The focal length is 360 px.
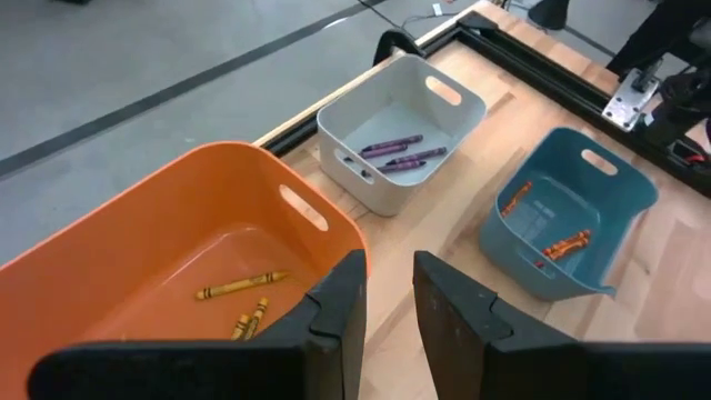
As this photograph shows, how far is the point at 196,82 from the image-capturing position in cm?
167.2

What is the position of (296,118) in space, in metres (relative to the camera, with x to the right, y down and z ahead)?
(-0.086, -0.117, 0.495)

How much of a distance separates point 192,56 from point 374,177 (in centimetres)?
176.3

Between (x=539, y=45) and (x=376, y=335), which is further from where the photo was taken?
(x=539, y=45)

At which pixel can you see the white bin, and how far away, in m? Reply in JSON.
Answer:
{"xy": [444, 100], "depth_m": 0.496}

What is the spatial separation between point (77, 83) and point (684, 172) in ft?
6.820

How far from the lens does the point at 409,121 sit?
0.526m

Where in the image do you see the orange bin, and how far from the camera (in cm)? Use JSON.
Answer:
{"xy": [144, 221], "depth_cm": 30.2}

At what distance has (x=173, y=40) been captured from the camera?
71.14 inches

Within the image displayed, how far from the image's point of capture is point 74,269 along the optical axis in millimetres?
274

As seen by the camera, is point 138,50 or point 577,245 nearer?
point 577,245

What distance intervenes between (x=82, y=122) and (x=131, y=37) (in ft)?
1.920

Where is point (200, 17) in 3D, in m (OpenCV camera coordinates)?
(-0.858, -1.010, 1.934)

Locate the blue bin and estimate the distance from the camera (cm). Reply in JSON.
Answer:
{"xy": [622, 189], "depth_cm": 45.2}

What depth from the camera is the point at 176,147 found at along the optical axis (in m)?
1.465

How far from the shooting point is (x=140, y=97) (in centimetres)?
157.9

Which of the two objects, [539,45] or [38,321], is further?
[539,45]

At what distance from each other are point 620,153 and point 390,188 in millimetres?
436

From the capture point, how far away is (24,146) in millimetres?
1374

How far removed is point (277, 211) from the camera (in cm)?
36.0
